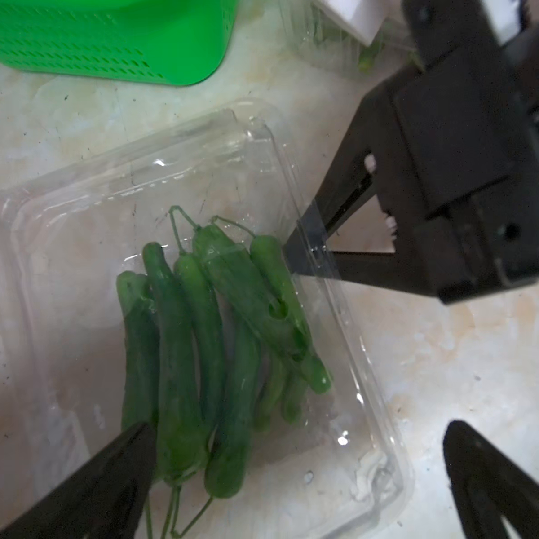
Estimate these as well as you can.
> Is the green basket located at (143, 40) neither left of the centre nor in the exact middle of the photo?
no
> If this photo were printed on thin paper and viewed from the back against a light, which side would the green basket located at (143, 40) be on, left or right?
right
